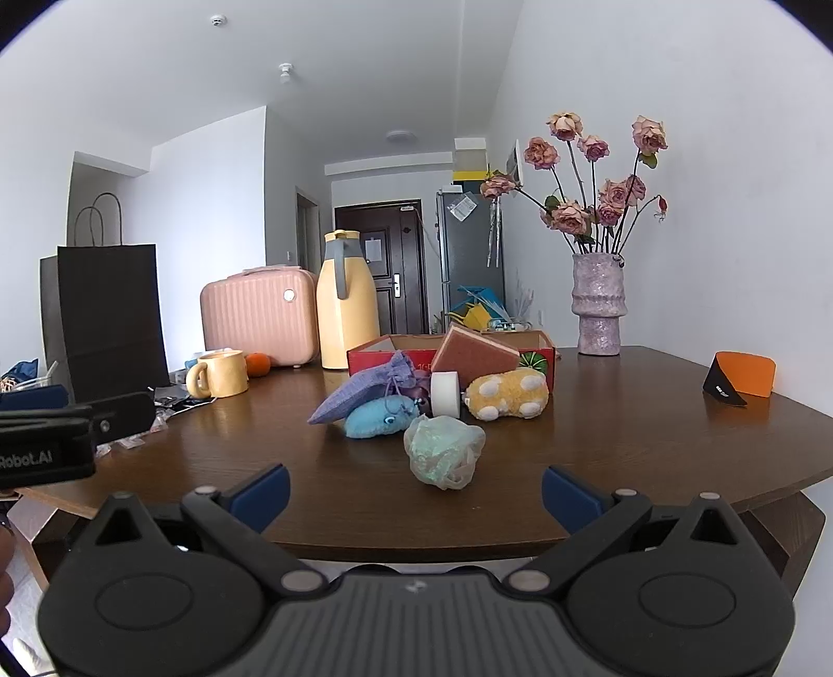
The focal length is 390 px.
Prompt: Horizontally in the photo, is the path from the white roll to the black paper bag at (99, 295) to the right or to the left?
Response: left

Prompt: Relative to the photo, should the black paper bag at (99, 295) be pushed down or up so it arrives at the blue plush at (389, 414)?
Response: down

Prompt: Which way, left or right, should the black paper bag at (99, 295) be dragged across the image to reach the blue plush?
Response: right

Prompt: For grasp planning: is the width of the blue plush more than 4 in? Yes or no?
Response: no

